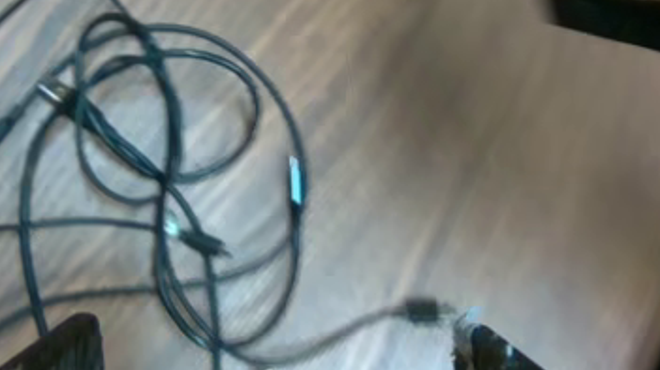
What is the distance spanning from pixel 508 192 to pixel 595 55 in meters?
0.137

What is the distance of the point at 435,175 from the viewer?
421 millimetres

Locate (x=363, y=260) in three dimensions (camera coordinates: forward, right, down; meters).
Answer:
(0.398, 0.021, 0.047)

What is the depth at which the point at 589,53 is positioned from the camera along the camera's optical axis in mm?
476

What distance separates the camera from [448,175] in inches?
16.69

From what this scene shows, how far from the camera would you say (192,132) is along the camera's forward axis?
365 millimetres

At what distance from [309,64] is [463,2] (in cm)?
13.1

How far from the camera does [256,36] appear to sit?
384 millimetres

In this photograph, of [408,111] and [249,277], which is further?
[408,111]

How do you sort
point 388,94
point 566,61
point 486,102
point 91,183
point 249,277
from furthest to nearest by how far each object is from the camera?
1. point 566,61
2. point 486,102
3. point 388,94
4. point 249,277
5. point 91,183

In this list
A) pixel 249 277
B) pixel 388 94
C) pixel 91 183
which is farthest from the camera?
pixel 388 94

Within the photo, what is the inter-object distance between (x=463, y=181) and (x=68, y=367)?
1.216 ft

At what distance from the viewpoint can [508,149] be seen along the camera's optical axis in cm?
44.3

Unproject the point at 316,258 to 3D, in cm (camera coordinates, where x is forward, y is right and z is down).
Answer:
(38.7, -0.9, 4.5)

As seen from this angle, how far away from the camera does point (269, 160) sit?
381 millimetres

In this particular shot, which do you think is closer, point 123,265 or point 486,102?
point 123,265

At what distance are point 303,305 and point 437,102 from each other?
0.165 meters

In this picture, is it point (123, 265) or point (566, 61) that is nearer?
point (123, 265)

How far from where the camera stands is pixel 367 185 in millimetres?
403

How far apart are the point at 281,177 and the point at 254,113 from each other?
43 mm

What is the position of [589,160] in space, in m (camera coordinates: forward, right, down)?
(0.466, 0.192, -0.019)

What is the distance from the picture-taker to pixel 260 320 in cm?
37.2

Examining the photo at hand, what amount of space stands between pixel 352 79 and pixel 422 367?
7.52 inches
